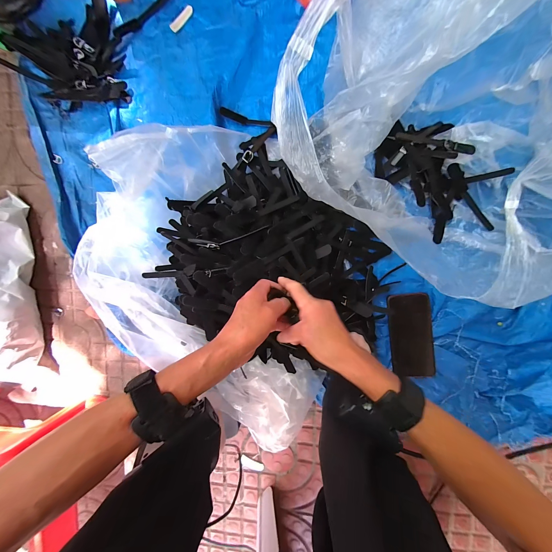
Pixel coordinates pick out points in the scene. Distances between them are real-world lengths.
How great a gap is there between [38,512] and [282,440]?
1.152 ft

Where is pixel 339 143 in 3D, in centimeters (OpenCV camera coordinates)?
(9.4, -19.6, 34.8)

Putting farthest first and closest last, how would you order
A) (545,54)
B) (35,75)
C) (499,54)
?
(35,75), (499,54), (545,54)

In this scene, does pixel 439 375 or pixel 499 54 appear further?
pixel 439 375

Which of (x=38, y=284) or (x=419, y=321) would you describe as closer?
(x=419, y=321)

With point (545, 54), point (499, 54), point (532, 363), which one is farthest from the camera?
point (532, 363)

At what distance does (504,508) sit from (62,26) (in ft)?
3.262

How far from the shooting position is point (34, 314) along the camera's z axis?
526mm

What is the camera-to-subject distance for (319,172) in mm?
323

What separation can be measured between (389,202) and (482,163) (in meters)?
0.172

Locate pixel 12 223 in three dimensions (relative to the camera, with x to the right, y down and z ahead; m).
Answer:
(-0.569, -0.113, 0.510)

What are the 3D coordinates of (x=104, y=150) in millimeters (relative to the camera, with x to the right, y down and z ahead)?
(-233, -169, 319)

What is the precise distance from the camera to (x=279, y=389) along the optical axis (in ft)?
1.375

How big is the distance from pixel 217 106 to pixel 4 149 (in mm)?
520

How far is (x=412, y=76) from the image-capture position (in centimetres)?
26.5

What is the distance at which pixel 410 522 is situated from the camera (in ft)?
0.678

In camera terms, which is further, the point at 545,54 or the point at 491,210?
the point at 491,210

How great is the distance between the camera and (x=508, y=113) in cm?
37.4

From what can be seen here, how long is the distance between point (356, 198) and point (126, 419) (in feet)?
1.378

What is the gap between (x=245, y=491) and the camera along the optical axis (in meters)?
0.545

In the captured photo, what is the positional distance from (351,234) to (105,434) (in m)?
0.436

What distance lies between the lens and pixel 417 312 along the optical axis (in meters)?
0.458

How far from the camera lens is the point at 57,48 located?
489 mm
